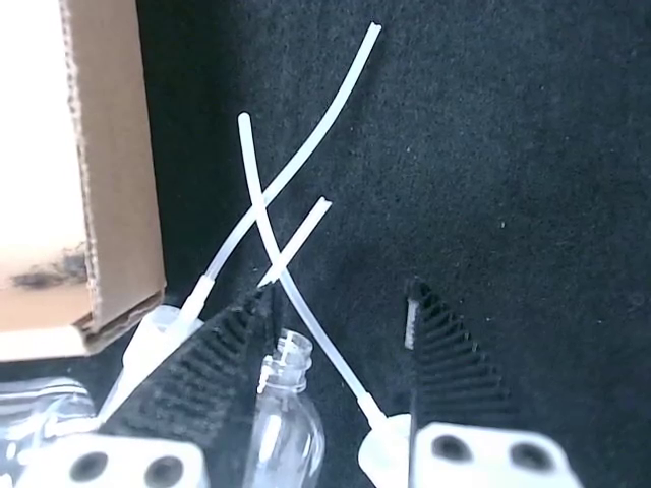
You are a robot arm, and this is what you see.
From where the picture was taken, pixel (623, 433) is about fifteen centimetres away.
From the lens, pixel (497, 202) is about fourteen centimetres away.
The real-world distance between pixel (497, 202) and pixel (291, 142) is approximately seven centimetres.
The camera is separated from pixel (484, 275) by fifteen centimetres.
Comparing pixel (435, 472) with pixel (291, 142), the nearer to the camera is pixel (435, 472).
